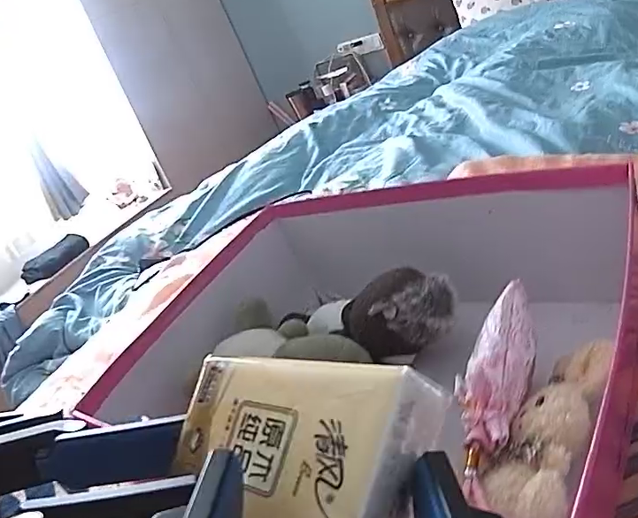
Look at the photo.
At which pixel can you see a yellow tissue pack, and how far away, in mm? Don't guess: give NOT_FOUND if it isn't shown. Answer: (x=311, y=457), 118 mm
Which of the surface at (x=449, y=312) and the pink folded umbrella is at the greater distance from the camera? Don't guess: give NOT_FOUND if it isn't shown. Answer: surface at (x=449, y=312)
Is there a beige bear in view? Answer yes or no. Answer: Yes
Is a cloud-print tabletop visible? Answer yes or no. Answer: No
